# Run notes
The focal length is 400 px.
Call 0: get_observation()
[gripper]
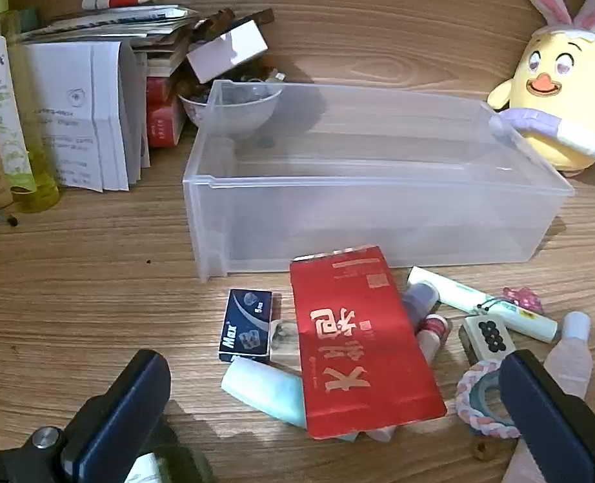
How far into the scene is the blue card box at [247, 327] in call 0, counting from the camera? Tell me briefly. Approximately 0.219 m.
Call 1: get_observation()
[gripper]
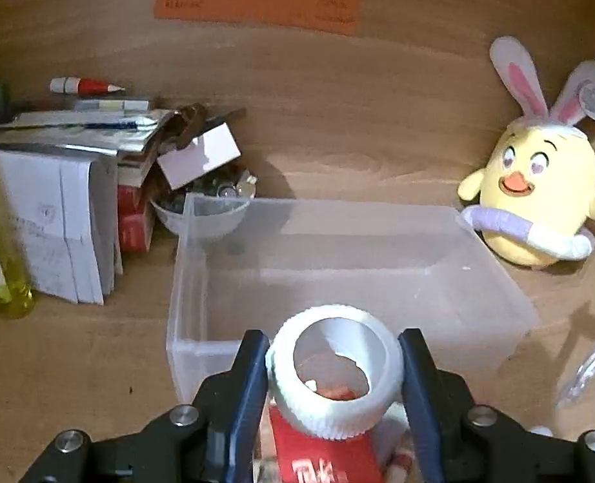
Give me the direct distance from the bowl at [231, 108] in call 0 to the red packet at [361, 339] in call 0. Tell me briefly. About 0.244 m apart.
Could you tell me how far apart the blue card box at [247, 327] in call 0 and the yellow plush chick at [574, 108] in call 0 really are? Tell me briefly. roughly 0.382 m
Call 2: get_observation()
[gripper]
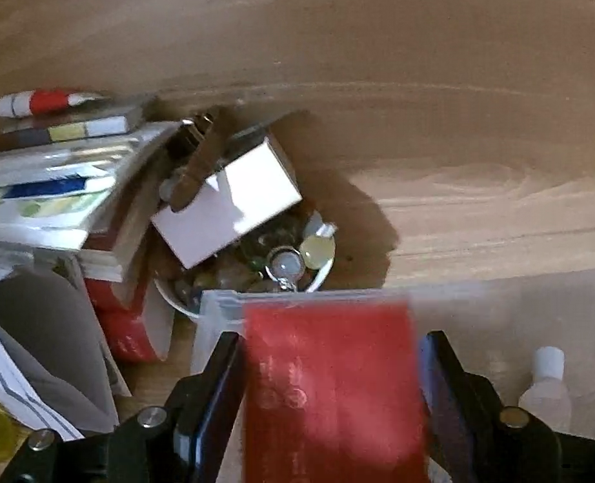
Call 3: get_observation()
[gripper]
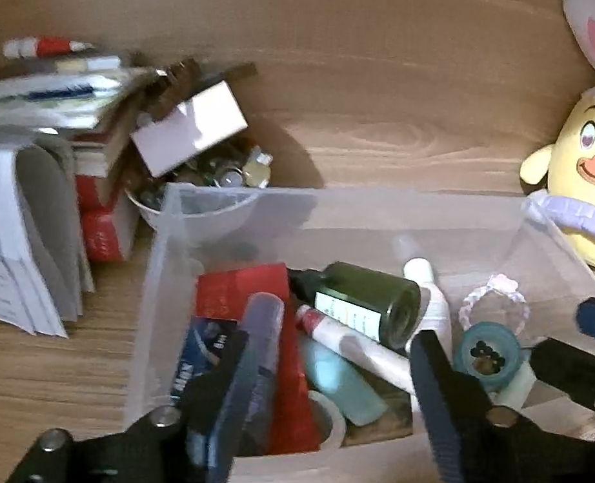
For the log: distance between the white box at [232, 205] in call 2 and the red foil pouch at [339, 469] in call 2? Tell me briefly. Roughly 0.136 m in a straight line.
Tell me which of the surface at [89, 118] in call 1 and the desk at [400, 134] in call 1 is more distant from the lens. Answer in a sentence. I think the desk at [400, 134] in call 1.
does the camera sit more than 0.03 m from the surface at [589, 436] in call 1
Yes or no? yes
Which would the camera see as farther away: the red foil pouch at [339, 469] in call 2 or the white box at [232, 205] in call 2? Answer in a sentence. My answer is the white box.
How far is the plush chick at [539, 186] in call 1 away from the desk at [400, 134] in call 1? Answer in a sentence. They're about 0.175 m apart.
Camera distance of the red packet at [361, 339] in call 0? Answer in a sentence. Its depth is about 0.180 m.
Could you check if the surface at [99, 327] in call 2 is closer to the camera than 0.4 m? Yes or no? yes
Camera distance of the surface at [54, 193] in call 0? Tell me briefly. 0.305 m or so.
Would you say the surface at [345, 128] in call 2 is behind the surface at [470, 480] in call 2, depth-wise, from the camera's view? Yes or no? yes
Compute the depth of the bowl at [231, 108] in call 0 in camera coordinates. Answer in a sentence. It's 0.336 m away.
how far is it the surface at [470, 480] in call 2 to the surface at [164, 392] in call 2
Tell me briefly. Around 0.198 m, point to point.
